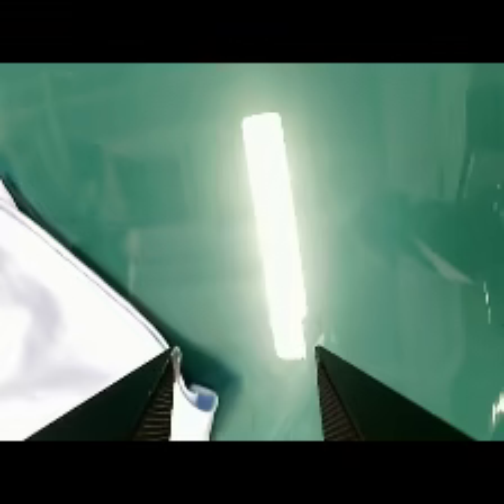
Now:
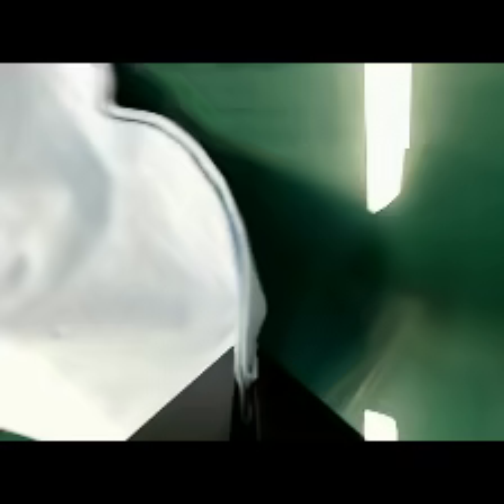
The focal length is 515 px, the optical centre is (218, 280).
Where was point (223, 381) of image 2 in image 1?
on the gripper
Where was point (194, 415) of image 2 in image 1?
on the gripper
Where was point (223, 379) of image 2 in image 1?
on the gripper
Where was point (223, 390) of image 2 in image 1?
on the gripper
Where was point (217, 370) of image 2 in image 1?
on the gripper
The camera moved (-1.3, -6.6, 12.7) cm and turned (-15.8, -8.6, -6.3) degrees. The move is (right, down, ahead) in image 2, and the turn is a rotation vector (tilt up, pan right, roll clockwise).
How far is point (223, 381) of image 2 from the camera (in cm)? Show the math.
Match in image 1: it moves with the camera, so can't triangulate
Depth by eye ≈ 13.6 cm
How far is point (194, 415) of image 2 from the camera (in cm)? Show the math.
Match in image 1: it moves with the camera, so can't triangulate
Depth by eye ≈ 11.6 cm
